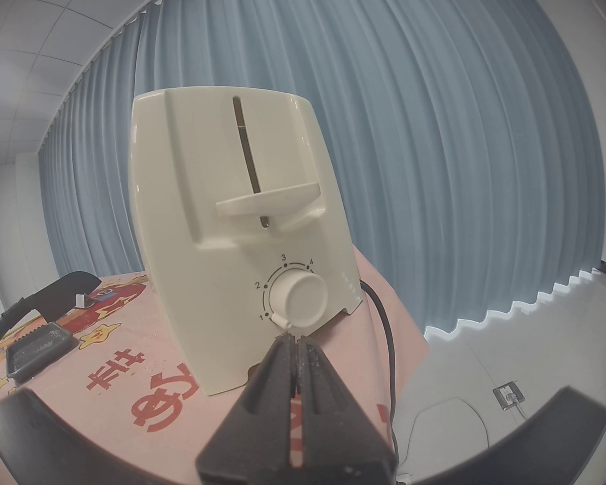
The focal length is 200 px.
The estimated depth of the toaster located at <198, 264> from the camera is 8 cm.
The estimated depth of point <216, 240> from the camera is 8 cm.
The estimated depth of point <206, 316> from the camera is 8 cm.
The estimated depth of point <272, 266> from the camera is 10 cm.
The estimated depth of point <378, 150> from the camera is 76 cm.
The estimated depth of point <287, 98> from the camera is 11 cm.
